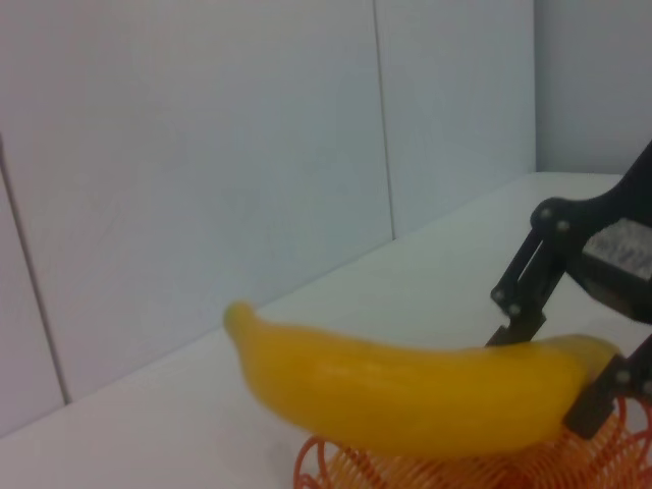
Estimate how far the spot at pixel <642, 457> lies from the pale panelled wall at <204, 153> in the physical scene. Use mm.
Best guess: 362 millimeters.
Estimate the distance between the camera and the spot at pixel <204, 277>. Use mm.
513 millimeters, roughly.
What's the depth of the spot at pixel <394, 67> in this frame, in mm?
Its depth is about 664 millimeters.
